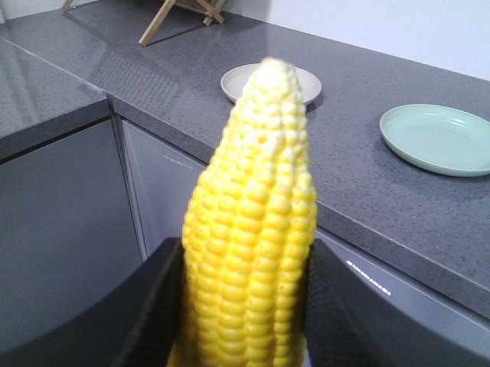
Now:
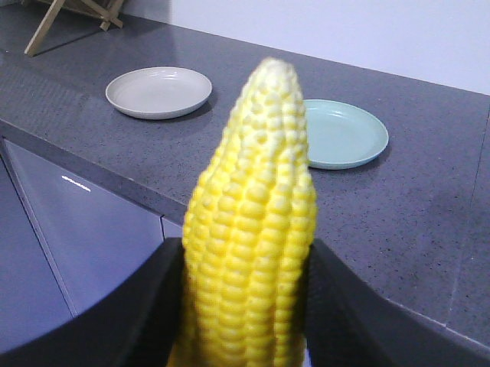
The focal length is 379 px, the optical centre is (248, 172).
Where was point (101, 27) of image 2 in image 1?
[204, 22]
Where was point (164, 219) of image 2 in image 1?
hidden
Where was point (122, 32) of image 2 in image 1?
[222, 28]
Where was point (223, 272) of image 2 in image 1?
moved
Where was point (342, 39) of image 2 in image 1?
[451, 45]
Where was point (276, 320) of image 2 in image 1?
moved
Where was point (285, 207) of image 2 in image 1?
moved
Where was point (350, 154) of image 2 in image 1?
[470, 162]
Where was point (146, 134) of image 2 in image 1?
hidden
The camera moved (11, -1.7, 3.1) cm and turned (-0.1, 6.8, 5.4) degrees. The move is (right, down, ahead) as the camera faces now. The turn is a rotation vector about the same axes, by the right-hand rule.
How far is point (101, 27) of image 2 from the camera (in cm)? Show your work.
Same point in image 1: (204, 22)
Lens distortion: small
Without the rotation = (204, 22) rotated by (0.1, -6.8, -5.4) degrees = (143, 25)
Parallax in x = 143 - 101 = 42 px
Pixels from centre = 143 - 248 = -105 px
Depth = (focal length · move right - pixels from centre · move ahead) / parallax = (379 · 11 - (-105) · 3.1) / 42 = (4169 - (-325.5)) / 42 = 4494.5 / 42 = 107.0 cm
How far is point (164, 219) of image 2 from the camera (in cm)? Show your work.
Same point in image 1: hidden, so can't triangulate
Estimated depth ≈ 60.0 cm
